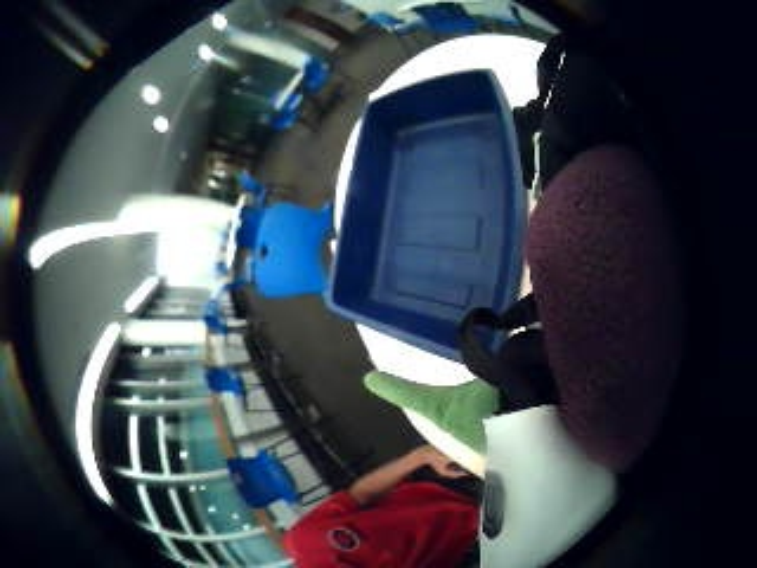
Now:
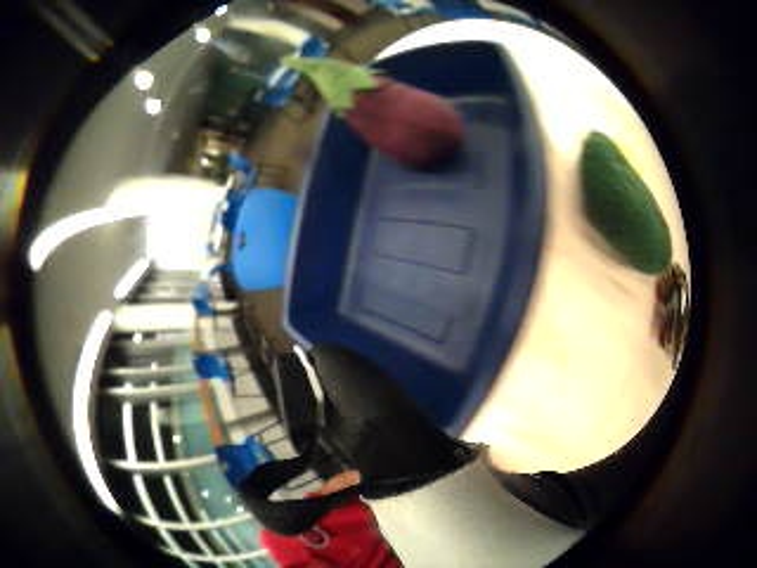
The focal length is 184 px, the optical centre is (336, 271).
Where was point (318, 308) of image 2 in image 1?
[354, 295]
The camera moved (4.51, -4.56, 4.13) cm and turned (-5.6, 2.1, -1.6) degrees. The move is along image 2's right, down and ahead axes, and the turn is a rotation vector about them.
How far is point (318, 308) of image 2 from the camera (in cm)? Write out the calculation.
In image 1: (354, 295)
Lens distortion: small
With the camera's turn undone = (354, 295) rotated by (5.6, -2.1, 1.6) degrees = (347, 277)
Disparity in y = 277 - 308 = -31 px
Pixels from centre = 277 - 271 = 6 px
Depth = (focal length * move down - pixels from centre * move ahead) / disparity = (184 * (-4.56) - 6 * 4.13) / (-31) = (-839.04 - 24.78) / (-31) = -863.82 / (-31) = 27.9 cm
